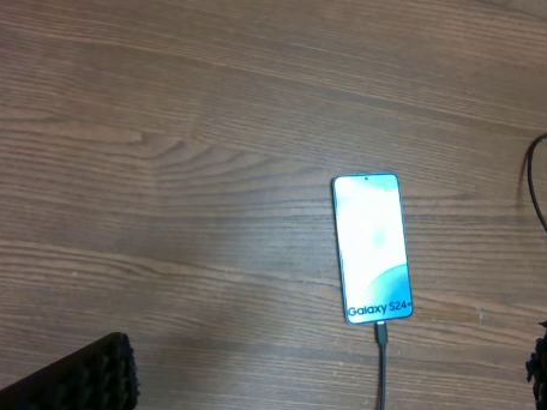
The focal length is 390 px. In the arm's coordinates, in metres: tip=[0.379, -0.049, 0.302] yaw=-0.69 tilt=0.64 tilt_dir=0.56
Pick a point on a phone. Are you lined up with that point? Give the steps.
Phone: pixel (365, 192)
Spot straight below the gripper: (250, 291)
Error right in the picture ≈ 0.117 m
Error up in the picture ≈ 0.106 m
Picture right, in the arm's axes = (cos(yaw), sin(yaw)) = (cos(-0.69), sin(-0.69)) = (0.771, -0.637)
Picture up, in the arm's axes = (-sin(yaw), cos(yaw)) = (0.637, 0.771)
Move = error right * picture right + error up * picture up = 0.117 * (0.771, -0.637) + 0.106 * (0.637, 0.771) = (0.158, 0.007) m
New position = tip + move = (0.379, -0.049) + (0.158, 0.007) = (0.537, -0.042) m
Distance to move = sqrt(0.158^2 + 0.007^2) = 0.158 m
Lined up (within 0.02 m)? 0.158 >= 0.02, so no
